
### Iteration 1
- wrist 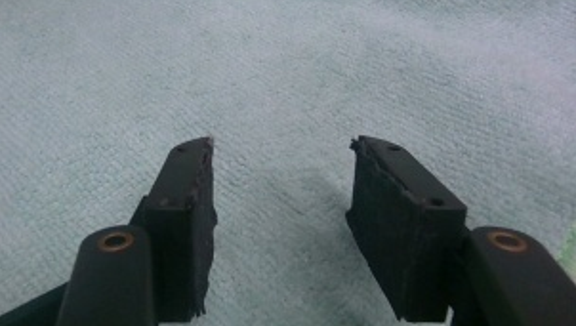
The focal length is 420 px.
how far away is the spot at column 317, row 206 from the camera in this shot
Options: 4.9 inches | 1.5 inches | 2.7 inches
4.9 inches

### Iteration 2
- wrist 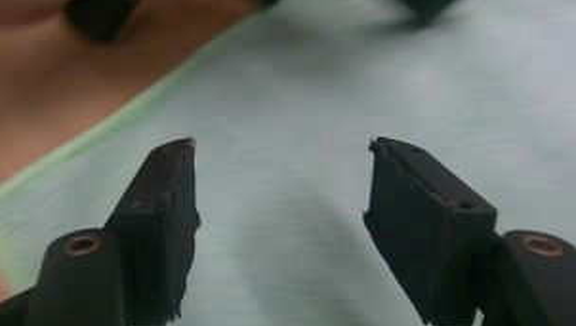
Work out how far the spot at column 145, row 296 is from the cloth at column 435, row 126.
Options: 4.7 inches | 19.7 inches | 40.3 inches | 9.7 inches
4.7 inches
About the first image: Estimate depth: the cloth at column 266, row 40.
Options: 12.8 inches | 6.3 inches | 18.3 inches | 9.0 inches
6.3 inches
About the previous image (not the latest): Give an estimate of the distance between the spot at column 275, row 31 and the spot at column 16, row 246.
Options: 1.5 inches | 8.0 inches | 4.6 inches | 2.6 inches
4.6 inches

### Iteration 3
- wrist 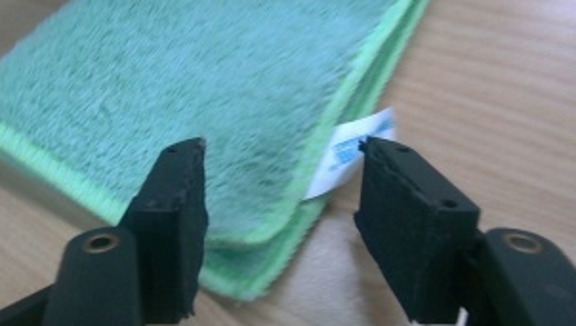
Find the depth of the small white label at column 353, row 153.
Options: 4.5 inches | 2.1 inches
4.5 inches

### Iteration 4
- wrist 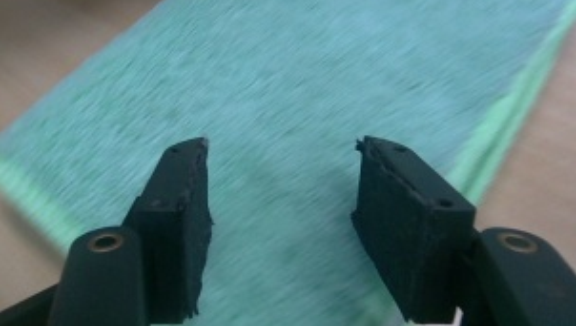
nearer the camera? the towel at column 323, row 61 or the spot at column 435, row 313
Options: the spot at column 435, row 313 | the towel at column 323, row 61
the spot at column 435, row 313

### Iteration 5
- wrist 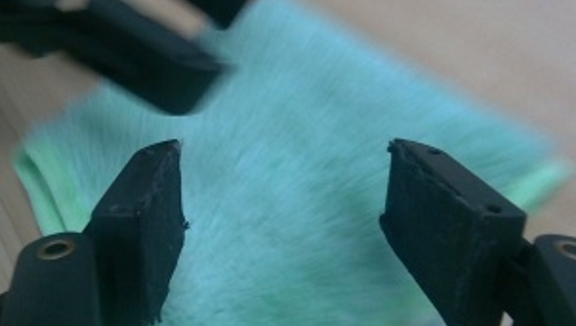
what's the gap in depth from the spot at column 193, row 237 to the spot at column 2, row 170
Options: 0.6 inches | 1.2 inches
1.2 inches

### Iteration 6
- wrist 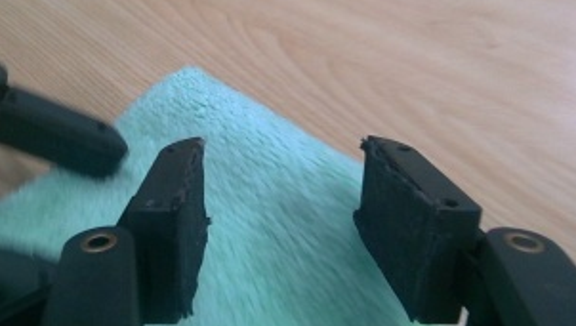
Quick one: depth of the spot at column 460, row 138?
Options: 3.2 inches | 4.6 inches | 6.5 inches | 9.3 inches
6.5 inches
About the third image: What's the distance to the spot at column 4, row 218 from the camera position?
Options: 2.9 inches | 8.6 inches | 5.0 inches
5.0 inches
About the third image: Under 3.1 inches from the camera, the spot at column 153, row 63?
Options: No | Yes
No
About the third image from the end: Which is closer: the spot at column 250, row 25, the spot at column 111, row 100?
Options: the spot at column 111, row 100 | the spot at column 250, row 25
the spot at column 111, row 100
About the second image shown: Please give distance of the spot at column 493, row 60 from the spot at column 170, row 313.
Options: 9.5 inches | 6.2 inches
6.2 inches
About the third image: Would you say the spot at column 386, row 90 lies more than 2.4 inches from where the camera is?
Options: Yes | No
Yes
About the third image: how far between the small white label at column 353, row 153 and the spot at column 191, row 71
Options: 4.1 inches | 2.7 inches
2.7 inches
